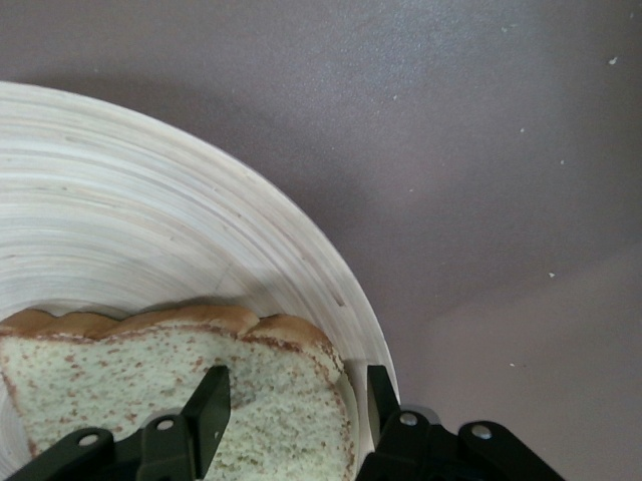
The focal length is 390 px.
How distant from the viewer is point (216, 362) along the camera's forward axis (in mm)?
148

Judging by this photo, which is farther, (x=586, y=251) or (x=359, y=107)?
(x=586, y=251)

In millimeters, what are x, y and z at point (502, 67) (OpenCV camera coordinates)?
(83, -81, 178)

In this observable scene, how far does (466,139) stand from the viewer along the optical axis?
18.4 centimetres

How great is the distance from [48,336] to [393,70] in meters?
0.179

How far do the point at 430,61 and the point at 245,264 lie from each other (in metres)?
0.122

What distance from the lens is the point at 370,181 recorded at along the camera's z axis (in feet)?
0.602

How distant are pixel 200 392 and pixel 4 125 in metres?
0.110

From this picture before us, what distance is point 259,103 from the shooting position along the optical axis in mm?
170

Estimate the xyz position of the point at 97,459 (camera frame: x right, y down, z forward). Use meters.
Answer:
(-0.059, 0.057, 0.100)

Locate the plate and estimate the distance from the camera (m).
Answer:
[150,200], 0.143 m

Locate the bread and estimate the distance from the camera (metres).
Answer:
[150, 391], 0.151 metres

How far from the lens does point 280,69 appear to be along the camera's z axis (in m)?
0.168

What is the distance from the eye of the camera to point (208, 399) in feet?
0.433

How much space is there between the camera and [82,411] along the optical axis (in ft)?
0.497

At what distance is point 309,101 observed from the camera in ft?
0.565

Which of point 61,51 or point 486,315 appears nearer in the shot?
point 61,51

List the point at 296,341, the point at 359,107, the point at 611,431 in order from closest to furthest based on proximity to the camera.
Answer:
1. the point at 296,341
2. the point at 359,107
3. the point at 611,431

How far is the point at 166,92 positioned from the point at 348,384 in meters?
0.145
